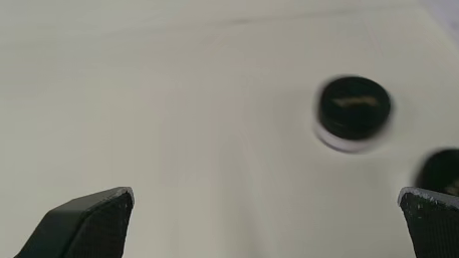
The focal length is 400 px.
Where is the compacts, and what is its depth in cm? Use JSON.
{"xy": [353, 110], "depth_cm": 26.6}
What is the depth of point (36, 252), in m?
0.065
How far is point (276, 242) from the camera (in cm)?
23.8
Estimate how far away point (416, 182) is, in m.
0.232
